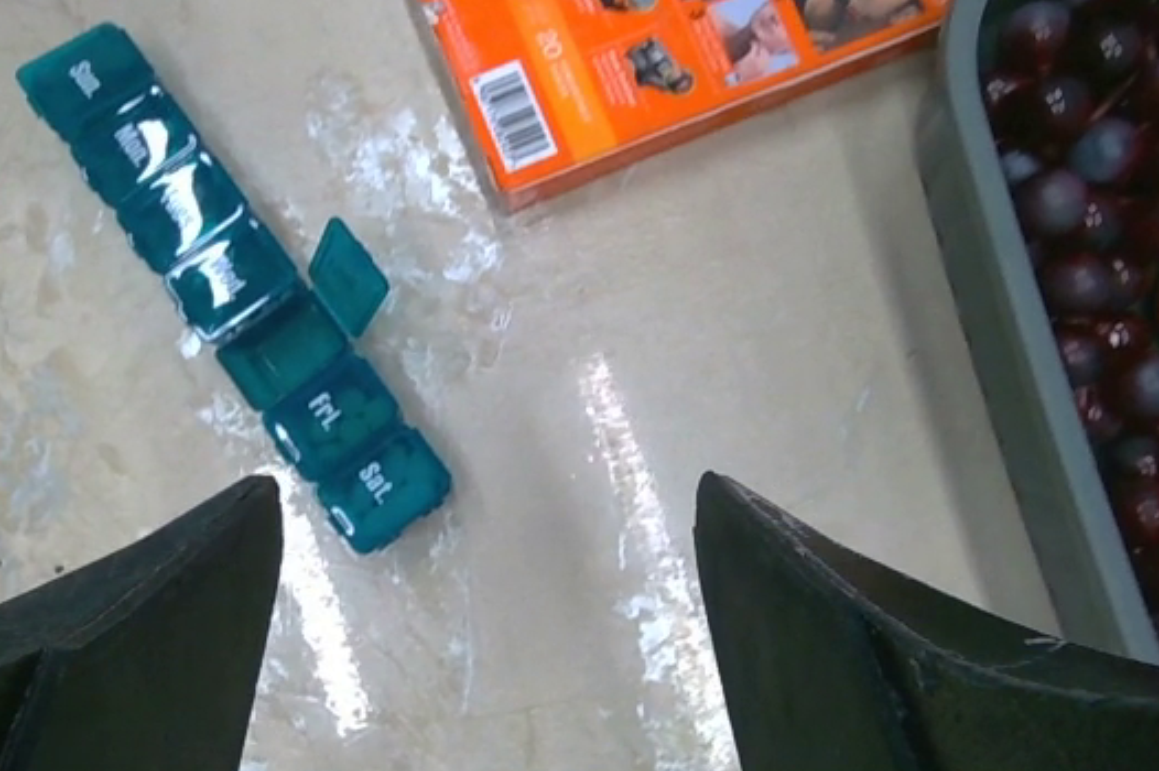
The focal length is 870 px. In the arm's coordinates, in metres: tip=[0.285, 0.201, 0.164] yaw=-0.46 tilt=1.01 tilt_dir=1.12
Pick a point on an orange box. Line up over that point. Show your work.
Orange box: at (622, 7)
Where the gripper would land: (497, 499)
Offset right in the picture ≈ 0.043 m
Offset up in the picture ≈ 0.163 m
Picture right, in the arm's axes = (cos(yaw), sin(yaw)) = (cos(-0.46), sin(-0.46)) = (0.896, -0.444)
Picture up, in the arm's axes = (-sin(yaw), cos(yaw)) = (0.444, 0.896)
Move = offset right × picture right + offset up × picture up = 0.043 × (0.896, -0.444) + 0.163 × (0.444, 0.896) = (0.111, 0.127) m
Target = tip + move = (0.285, 0.201) + (0.111, 0.127) = (0.396, 0.328) m
Distance to move = √(0.111² + 0.127²) = 0.169 m
Lined up to begin with (within 0.02 m)? 0.169 ≥ 0.02, so no
